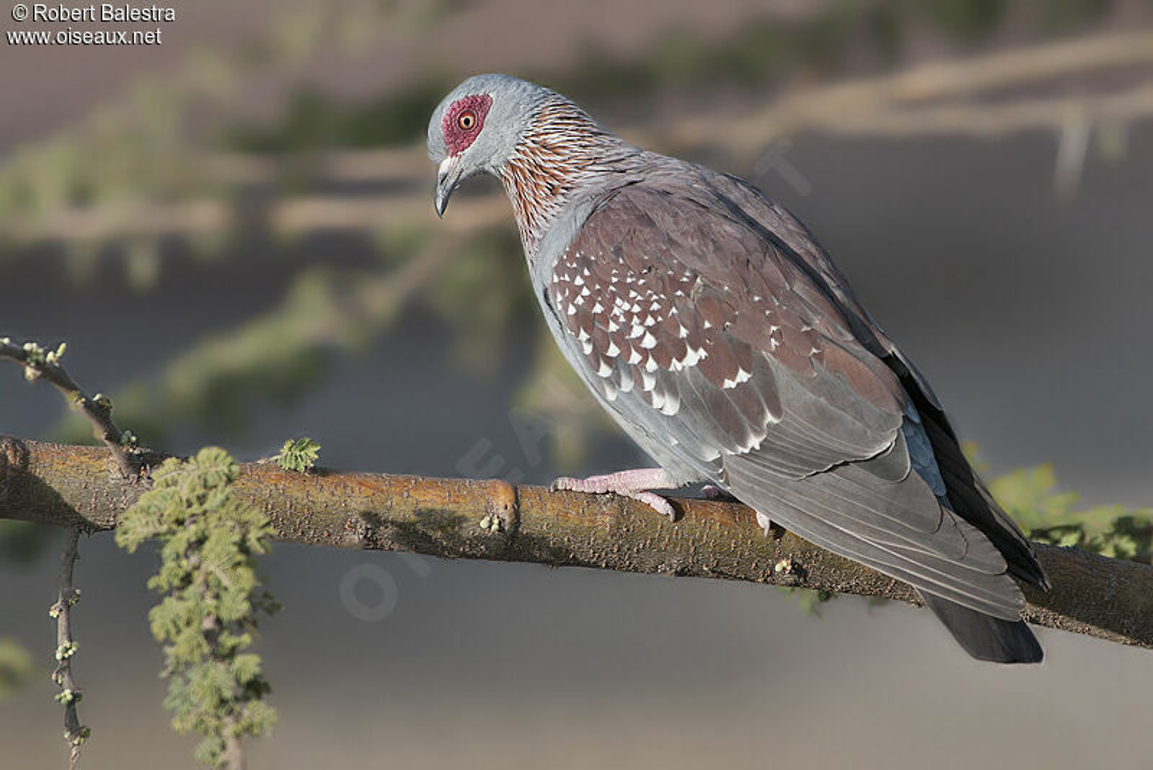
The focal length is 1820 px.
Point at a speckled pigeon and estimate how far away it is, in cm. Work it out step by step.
Pixel: (740, 356)
Endpoints: (454, 93), (1038, 646)
Span in pixels = sqrt((1038 - 454)**2 + (646 - 93)**2) = 804 px
Actual span ~ 32.5 cm
Depth = focal length * actual span / span in pixels = 1820 * 32.5 / 804 = 73.6 cm
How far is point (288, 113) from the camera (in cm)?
105.7
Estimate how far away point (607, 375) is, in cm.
76.0
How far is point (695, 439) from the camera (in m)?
0.739
